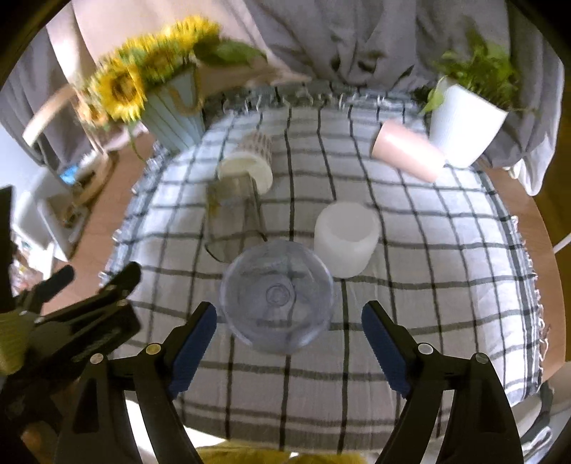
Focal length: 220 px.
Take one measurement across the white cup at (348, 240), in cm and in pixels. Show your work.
True size ≈ 6.1 cm
Endpoints: (315, 225), (373, 252)
Size in pixels = √((373 − 315)² + (252 − 225)²) = 64 px
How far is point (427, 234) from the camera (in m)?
0.246
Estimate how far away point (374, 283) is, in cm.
22.7
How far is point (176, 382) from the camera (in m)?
0.060
